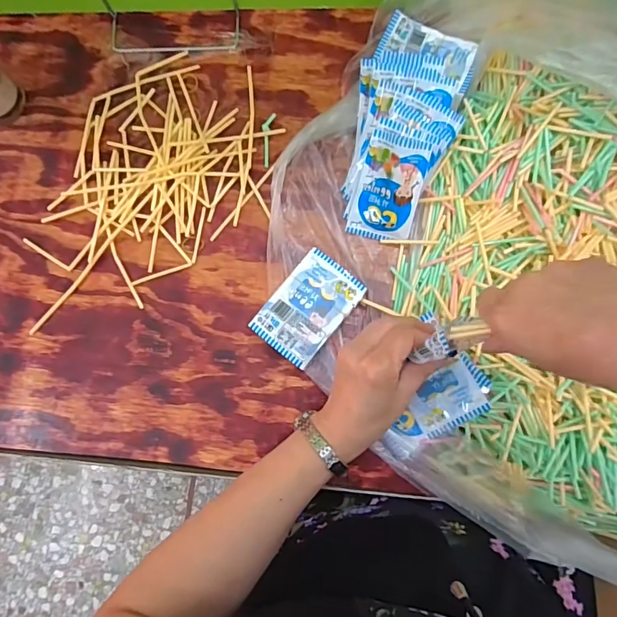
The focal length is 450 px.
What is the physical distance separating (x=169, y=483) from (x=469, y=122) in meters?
0.958

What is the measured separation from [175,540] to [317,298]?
238 mm

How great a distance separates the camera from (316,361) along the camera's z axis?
0.458m

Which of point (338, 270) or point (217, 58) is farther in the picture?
point (217, 58)

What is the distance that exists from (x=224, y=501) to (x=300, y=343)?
0.514 ft

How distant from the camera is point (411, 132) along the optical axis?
1.448 ft

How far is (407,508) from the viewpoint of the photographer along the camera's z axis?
422mm

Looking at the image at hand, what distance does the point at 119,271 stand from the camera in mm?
479

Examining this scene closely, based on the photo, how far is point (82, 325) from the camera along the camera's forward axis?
47.6 cm

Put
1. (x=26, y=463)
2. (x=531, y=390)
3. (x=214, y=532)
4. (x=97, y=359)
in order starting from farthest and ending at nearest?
1. (x=26, y=463)
2. (x=97, y=359)
3. (x=531, y=390)
4. (x=214, y=532)

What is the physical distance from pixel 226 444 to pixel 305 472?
0.127m

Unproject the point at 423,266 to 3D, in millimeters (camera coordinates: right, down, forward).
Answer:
(118, -43, 463)

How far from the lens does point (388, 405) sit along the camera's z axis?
0.354 metres

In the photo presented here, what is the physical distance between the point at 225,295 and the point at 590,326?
0.337 m

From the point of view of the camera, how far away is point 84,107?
512mm

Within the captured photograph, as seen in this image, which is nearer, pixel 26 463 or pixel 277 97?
pixel 277 97

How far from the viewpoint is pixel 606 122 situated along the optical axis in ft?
1.375

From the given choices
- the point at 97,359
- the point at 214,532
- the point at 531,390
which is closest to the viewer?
the point at 214,532

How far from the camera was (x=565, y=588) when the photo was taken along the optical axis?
0.439m

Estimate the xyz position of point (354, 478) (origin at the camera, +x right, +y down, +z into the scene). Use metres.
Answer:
(0.045, 0.167, 0.443)

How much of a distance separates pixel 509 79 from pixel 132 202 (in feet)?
1.371

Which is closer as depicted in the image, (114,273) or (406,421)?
(406,421)

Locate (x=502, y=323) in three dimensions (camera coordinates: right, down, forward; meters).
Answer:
(0.121, 0.009, 0.282)
